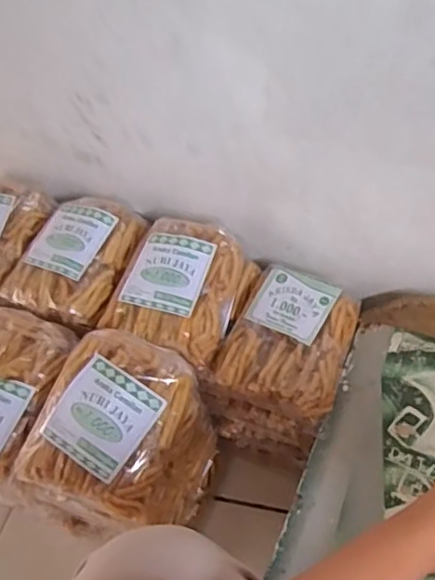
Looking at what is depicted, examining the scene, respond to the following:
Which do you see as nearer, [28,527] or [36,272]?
[36,272]

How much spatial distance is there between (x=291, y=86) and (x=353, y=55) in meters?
0.073

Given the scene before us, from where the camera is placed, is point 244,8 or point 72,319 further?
point 72,319

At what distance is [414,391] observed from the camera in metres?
0.684

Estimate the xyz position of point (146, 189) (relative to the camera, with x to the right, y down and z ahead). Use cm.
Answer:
(-8.8, -12.8, 82.1)

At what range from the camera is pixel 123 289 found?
756 mm

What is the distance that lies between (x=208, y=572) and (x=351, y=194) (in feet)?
1.378

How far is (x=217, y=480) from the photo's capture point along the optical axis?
32.34 inches

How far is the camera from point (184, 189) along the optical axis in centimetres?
78.1

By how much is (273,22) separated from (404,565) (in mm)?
449

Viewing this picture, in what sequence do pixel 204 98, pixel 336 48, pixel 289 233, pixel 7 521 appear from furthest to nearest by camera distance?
pixel 7 521 > pixel 289 233 > pixel 204 98 > pixel 336 48

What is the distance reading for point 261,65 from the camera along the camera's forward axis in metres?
0.589

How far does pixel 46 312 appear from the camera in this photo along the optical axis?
773 mm

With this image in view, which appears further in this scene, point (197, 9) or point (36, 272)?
point (36, 272)

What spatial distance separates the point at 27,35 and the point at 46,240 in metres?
0.233

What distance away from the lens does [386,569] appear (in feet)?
1.197

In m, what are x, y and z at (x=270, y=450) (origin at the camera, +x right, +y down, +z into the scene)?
(0.073, 0.216, 0.799)

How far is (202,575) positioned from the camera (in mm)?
386

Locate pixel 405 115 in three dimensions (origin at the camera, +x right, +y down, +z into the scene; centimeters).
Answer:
(17.2, -15.7, 55.2)

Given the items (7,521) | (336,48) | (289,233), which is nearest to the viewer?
(336,48)

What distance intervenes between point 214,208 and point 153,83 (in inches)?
6.65

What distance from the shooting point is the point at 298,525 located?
62.0 centimetres

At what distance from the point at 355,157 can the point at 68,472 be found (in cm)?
43.0
